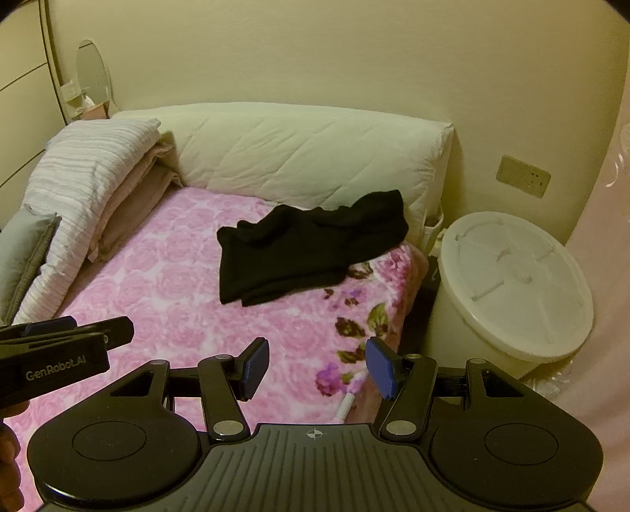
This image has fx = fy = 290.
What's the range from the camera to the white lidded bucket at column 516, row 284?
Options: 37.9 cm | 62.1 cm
62.1 cm
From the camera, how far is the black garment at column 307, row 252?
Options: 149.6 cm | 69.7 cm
69.7 cm
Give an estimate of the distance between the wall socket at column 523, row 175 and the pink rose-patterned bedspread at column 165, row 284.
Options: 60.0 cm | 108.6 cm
108.6 cm
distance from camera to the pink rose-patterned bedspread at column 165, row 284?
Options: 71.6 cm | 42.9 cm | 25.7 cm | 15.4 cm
71.6 cm
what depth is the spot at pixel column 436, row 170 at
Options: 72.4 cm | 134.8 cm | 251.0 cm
72.4 cm
